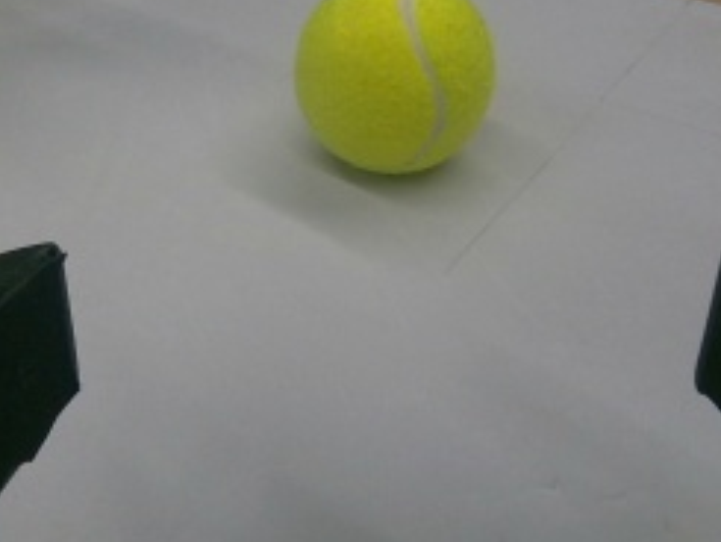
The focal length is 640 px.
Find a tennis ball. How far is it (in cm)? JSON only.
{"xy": [395, 45], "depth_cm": 18.3}
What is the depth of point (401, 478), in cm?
14.0
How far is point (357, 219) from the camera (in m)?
0.209
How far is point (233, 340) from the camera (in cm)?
17.0
